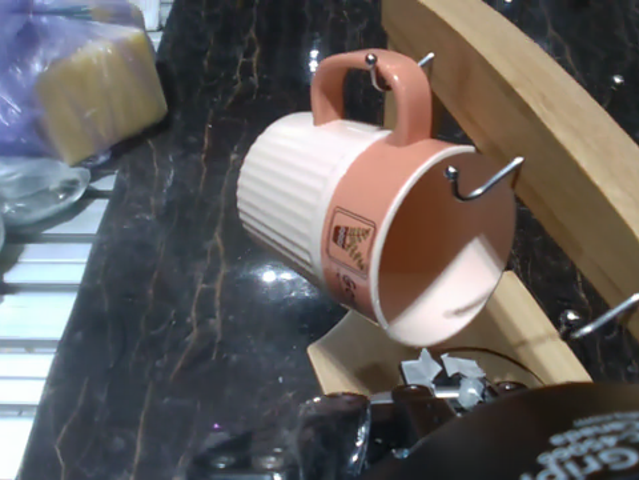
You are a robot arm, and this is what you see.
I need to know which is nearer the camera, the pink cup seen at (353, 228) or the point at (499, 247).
The pink cup seen at (353, 228)
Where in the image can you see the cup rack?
(593, 200)
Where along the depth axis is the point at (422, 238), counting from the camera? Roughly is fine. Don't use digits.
Twenty-nine centimetres
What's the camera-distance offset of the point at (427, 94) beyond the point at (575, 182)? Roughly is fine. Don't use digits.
Five centimetres
